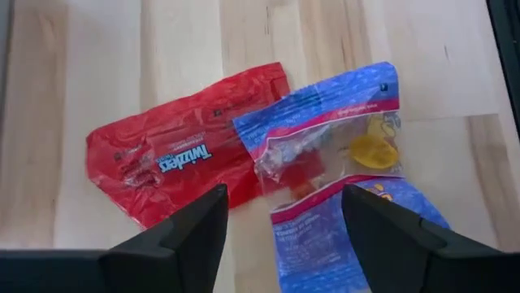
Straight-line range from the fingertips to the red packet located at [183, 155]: 5 cm.
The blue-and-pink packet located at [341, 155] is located 3 cm from the end effector's fingertips.
